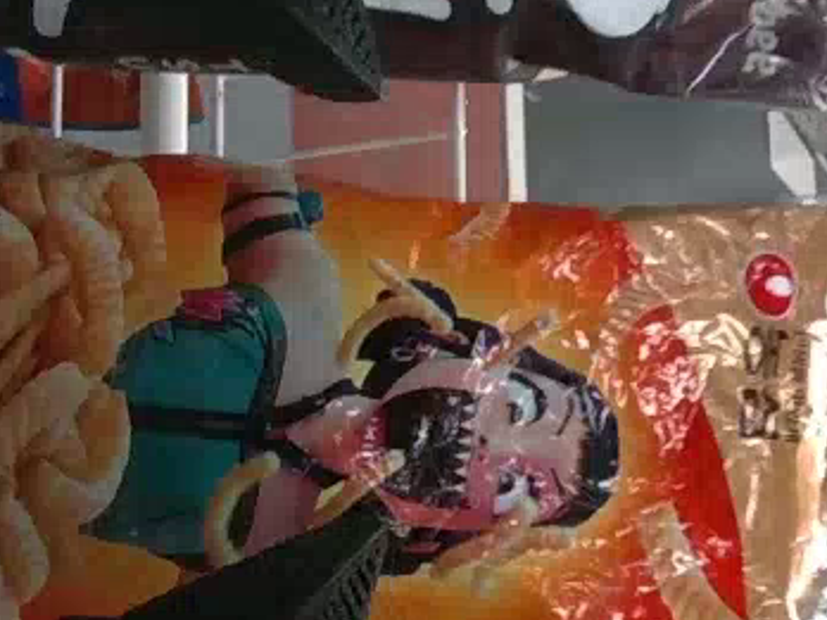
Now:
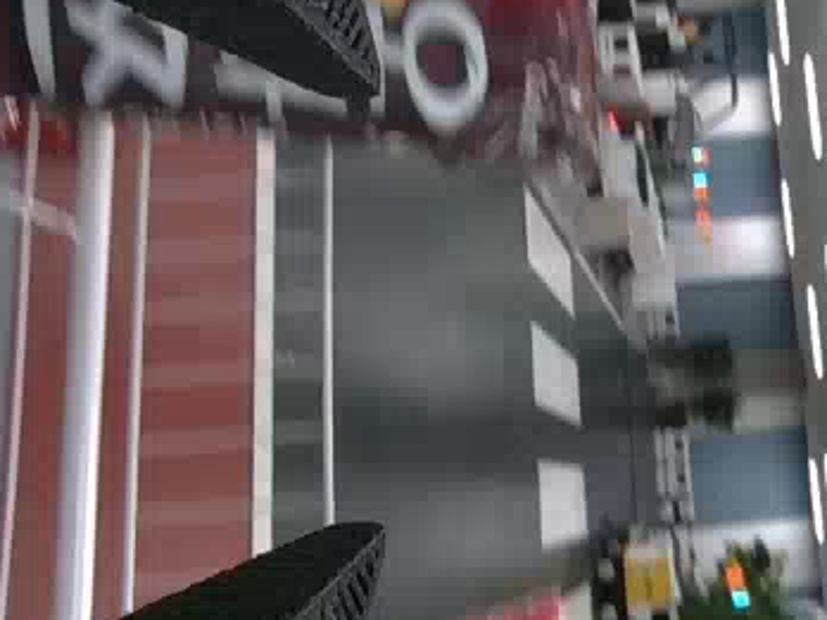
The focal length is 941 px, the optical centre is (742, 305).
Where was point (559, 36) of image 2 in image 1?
out of view
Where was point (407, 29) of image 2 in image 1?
out of view
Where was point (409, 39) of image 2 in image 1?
out of view
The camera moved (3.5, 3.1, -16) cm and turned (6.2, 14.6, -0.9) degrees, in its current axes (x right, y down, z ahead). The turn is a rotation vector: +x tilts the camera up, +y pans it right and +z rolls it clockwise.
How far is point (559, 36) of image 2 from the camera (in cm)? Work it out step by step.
Same point in image 1: out of view, so can't triangulate
Depth by eye ≈ 40.2 cm
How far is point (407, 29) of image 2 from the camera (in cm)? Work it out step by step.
Same point in image 1: out of view, so can't triangulate
Depth by eye ≈ 35.7 cm
